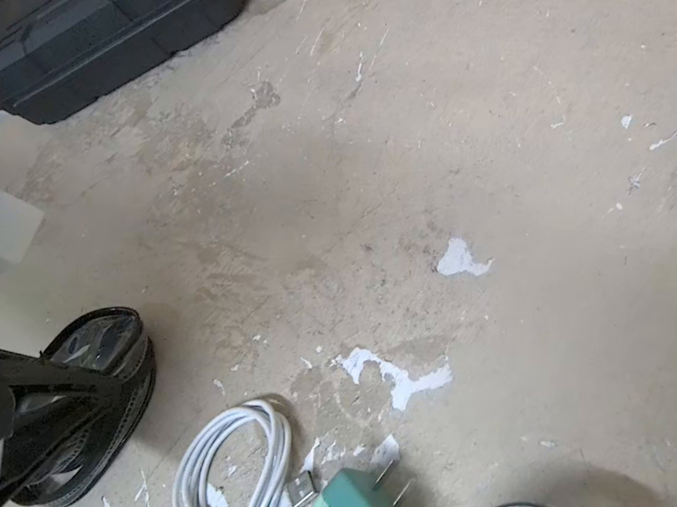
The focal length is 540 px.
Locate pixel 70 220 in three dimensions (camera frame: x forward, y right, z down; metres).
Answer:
(0.500, -0.205, -0.023)

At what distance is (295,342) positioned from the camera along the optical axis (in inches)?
12.42

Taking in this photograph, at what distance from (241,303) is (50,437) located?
4.37 inches

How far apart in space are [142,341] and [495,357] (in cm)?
22.2

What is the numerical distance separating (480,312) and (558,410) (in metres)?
0.060

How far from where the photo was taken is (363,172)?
0.344m

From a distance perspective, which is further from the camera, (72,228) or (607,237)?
(72,228)

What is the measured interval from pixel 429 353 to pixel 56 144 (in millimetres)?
447

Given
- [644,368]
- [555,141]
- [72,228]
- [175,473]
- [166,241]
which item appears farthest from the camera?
[72,228]

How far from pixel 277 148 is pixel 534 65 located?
0.604 feet

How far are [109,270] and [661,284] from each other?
0.378 metres

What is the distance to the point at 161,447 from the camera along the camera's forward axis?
33.7cm

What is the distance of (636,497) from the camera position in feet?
0.605

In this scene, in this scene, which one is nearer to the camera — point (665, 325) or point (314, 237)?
point (665, 325)

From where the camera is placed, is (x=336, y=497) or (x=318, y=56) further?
(x=318, y=56)

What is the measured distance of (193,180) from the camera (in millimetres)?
435

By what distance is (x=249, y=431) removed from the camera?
12.09 inches

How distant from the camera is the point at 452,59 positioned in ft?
1.132

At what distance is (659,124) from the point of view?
24.4 centimetres

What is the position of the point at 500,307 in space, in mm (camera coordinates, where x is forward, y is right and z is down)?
(252, 80, 25)

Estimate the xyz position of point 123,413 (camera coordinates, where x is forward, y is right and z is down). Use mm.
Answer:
(342, -117, 87)

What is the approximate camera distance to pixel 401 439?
0.253m

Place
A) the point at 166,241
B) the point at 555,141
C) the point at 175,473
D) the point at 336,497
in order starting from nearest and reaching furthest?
the point at 336,497, the point at 555,141, the point at 175,473, the point at 166,241
